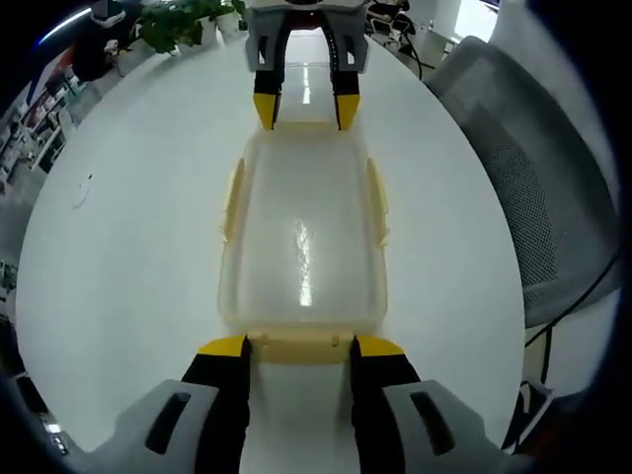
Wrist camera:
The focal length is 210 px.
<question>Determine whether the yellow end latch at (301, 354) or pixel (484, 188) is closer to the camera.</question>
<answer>The yellow end latch at (301, 354)</answer>
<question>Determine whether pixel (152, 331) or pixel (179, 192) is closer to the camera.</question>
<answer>Pixel (152, 331)</answer>
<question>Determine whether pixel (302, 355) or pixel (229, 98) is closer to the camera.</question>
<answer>Pixel (302, 355)</answer>
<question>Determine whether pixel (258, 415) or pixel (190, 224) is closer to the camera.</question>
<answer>Pixel (258, 415)</answer>
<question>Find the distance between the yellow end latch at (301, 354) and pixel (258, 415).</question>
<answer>6.5 centimeters</answer>
